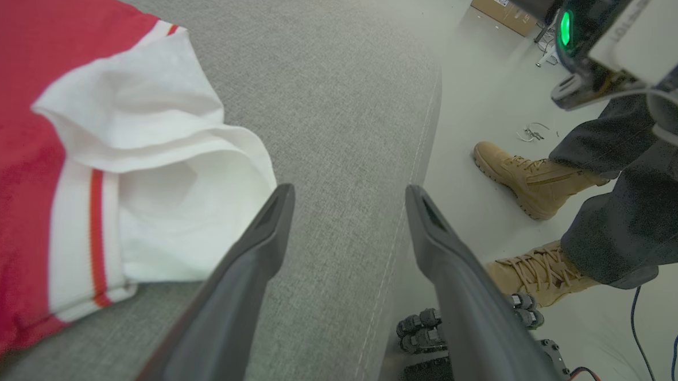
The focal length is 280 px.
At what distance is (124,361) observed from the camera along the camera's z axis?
0.088 meters

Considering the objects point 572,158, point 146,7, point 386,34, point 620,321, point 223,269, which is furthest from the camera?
point 620,321

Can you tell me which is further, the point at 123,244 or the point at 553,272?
the point at 553,272

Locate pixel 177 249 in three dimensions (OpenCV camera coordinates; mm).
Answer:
(-58, 21, 101)

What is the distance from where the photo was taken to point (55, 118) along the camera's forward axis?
0.263 feet

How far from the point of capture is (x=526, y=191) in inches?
27.98

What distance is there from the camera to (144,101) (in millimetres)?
109

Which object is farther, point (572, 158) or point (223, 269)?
point (572, 158)

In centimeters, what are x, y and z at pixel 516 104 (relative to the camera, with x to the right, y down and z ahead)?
(76.3, -37.1, 116.2)

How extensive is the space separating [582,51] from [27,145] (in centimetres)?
20.5

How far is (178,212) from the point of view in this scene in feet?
0.355

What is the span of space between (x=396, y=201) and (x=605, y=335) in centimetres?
81.1

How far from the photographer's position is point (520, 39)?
1.899m

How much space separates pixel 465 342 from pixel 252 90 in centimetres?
17.2

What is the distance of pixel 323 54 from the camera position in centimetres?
23.8

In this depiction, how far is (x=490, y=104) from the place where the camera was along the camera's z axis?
1079mm

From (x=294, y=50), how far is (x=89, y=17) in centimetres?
13.1

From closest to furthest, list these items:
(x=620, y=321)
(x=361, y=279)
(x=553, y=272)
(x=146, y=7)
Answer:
(x=361, y=279) < (x=146, y=7) < (x=553, y=272) < (x=620, y=321)

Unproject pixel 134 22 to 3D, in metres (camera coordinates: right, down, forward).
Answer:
(-0.115, -0.095, 0.148)

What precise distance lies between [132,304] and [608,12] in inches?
7.62

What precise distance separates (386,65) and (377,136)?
0.374 feet

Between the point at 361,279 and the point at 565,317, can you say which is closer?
the point at 361,279

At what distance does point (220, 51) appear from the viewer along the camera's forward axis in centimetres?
18.5
